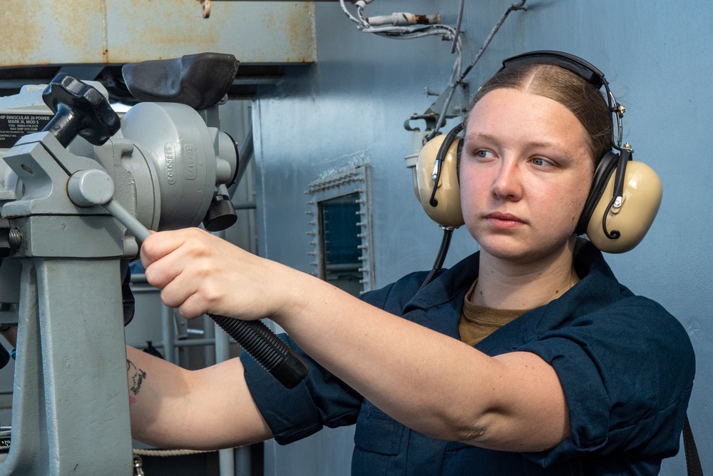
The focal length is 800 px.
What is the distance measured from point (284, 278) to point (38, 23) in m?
2.60

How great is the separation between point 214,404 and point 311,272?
7.05 feet

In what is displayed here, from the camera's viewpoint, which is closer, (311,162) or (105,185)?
(105,185)

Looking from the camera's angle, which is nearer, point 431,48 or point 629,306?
point 629,306

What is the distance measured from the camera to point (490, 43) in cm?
201

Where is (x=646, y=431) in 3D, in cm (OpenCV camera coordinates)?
(37, 25, 103)

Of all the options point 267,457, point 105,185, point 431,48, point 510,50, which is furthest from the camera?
point 267,457

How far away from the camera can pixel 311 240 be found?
3.45 meters

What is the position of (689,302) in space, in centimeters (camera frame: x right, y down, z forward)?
(59, 11, 142)

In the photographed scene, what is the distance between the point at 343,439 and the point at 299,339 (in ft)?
7.70

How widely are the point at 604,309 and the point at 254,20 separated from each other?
2.45 metres

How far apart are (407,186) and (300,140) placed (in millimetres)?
1213

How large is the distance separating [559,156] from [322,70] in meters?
2.25

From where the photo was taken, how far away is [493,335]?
120cm

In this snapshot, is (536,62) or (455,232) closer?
(536,62)

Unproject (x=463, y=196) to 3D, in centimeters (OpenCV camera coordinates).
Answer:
(16, -6, 122)

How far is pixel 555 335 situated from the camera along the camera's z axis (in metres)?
1.04

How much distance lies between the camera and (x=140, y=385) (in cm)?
117

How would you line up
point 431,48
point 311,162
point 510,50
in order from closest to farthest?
1. point 510,50
2. point 431,48
3. point 311,162

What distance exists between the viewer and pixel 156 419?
121 centimetres

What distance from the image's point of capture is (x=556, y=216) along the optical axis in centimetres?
115

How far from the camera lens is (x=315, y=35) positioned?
130 inches

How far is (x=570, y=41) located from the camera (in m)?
1.71
